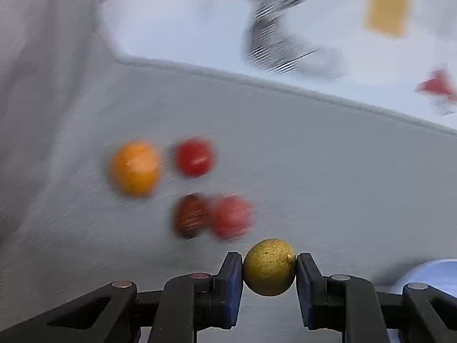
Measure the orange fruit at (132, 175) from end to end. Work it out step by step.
True size ≈ 3.9 cm
Endpoints: (128, 195), (142, 141)
Size in the image = √((142 − 128)² + (195 − 141)²) = 56 px
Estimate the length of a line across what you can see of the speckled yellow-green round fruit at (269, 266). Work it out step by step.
True size ≈ 2.5 cm
Endpoints: (267, 296), (271, 238)
Size in the image = √((271 − 267)² + (296 − 238)²) = 58 px
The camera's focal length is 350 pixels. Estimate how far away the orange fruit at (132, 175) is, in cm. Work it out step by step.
Distance = focal length × true size ÷ size in the image = 350 × 3.9 ÷ 56 = 24.4 cm
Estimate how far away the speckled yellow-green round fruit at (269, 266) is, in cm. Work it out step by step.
Distance = focal length × true size ÷ size in the image = 350 × 2.5 ÷ 58 = 15.1 cm
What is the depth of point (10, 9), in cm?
15.7
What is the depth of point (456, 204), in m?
0.347
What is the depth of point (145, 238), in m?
0.236
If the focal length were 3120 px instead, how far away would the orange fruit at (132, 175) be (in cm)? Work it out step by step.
Distance = focal length × true size ÷ size in the image = 3120 × 3.9 ÷ 56 = 217.3 cm
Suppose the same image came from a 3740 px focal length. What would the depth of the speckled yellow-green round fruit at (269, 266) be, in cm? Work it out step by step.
Distance = focal length × true size ÷ size in the image = 3740 × 2.5 ÷ 58 = 161.2 cm
